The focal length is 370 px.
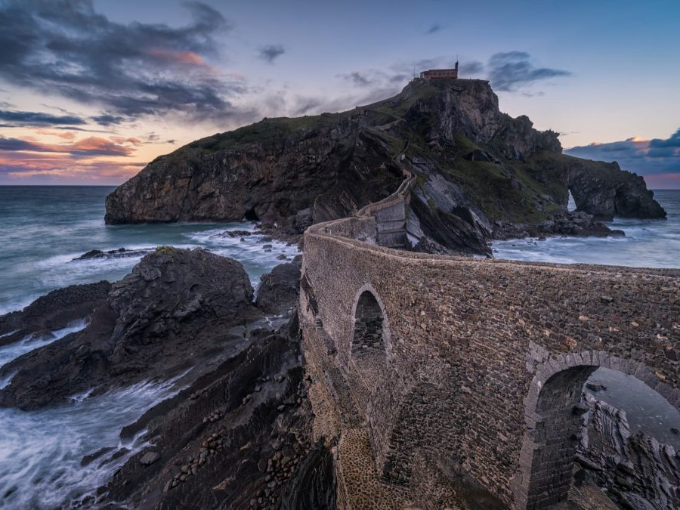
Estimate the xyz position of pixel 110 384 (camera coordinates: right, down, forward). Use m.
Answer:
(-10.41, 5.84, 15.97)

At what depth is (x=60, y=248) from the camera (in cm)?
4611

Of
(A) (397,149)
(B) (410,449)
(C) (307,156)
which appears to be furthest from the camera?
(C) (307,156)

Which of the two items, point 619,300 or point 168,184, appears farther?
point 168,184

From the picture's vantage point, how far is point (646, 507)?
8.87 meters

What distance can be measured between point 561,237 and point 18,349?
5945 centimetres

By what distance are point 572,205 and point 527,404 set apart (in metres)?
84.1

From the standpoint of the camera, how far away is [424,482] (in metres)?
8.46

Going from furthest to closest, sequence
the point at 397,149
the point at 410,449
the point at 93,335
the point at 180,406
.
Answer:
the point at 397,149, the point at 93,335, the point at 180,406, the point at 410,449

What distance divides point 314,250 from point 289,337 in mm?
4192

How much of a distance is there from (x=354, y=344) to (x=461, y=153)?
190 feet

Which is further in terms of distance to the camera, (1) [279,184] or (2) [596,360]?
(1) [279,184]

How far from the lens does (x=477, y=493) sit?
7.63 meters

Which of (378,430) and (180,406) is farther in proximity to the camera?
(180,406)

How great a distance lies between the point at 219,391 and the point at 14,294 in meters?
25.3

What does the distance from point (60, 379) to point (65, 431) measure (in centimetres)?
313

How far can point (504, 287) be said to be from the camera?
23.1ft

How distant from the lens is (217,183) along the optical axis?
70693 millimetres

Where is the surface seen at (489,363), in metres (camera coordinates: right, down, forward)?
(2.86, 2.10, 7.33)

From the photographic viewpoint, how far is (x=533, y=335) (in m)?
6.61

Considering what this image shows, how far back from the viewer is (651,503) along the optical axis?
9123 millimetres

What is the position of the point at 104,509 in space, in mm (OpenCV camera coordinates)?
(-6800, 7335, 10156)

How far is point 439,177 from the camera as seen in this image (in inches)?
1925
